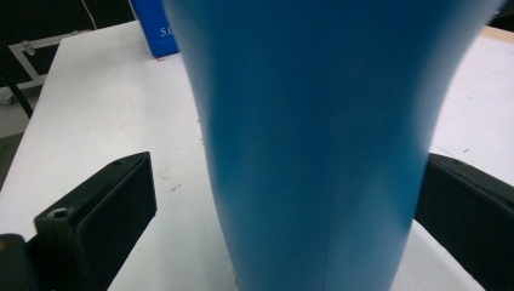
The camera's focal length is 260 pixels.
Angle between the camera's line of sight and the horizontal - 42°
